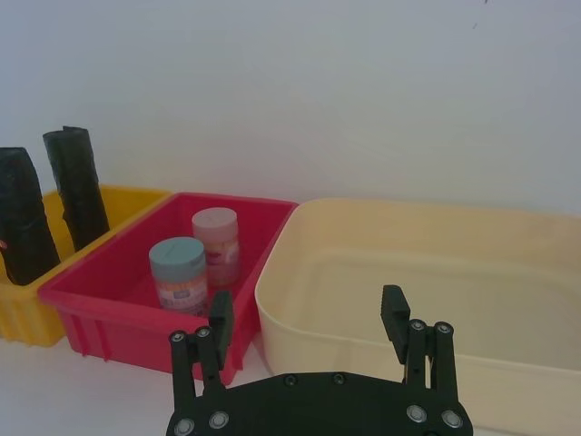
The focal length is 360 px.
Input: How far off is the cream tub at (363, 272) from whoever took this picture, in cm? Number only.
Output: 43.4
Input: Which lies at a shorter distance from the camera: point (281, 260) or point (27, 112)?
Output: point (281, 260)
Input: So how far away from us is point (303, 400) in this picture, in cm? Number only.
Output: 10.6
